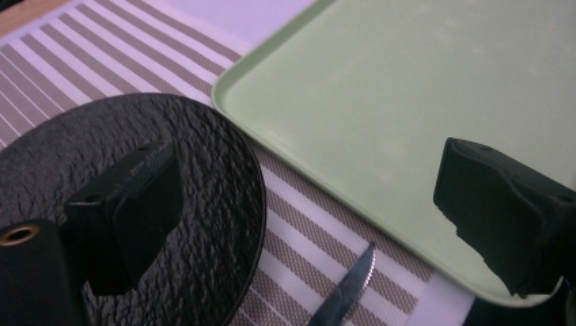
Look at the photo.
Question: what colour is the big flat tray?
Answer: the tray is pale green.

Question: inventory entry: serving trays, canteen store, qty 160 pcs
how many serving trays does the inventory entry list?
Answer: 160 pcs

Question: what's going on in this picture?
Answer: a gripper's dark jaws are held over a table setting with a round textured plate, a flat tray and a serrated knife on a striped mat.

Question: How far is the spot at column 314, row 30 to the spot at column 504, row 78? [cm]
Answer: roughly 17.6 centimetres

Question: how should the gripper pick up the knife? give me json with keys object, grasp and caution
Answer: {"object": "knife", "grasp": "close on the handle end, not the blade", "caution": "the edge is serrated, so keep it pointed away from people"}

